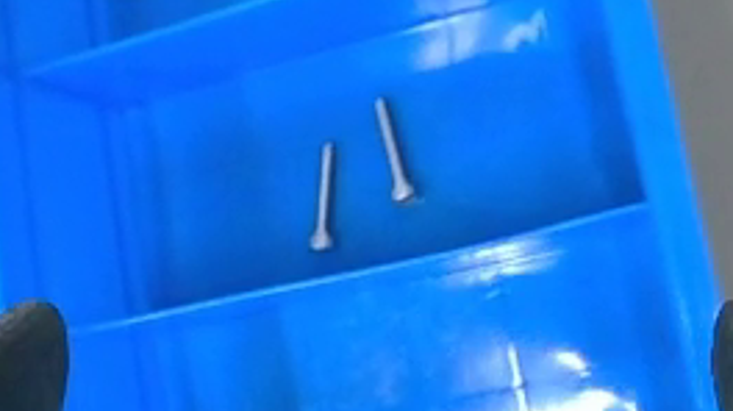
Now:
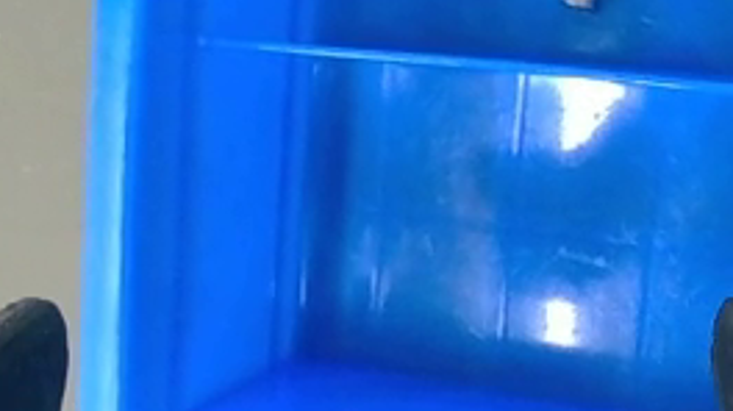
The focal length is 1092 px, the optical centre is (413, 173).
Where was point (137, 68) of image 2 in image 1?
hidden
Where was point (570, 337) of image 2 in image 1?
out of view
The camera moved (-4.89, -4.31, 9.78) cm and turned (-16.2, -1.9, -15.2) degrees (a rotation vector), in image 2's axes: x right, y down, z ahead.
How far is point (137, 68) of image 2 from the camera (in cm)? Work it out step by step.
Same point in image 1: hidden, so can't triangulate
Depth ≈ 20.7 cm
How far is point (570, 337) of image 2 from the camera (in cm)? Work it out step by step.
Same point in image 1: out of view, so can't triangulate
Depth ≈ 26.4 cm
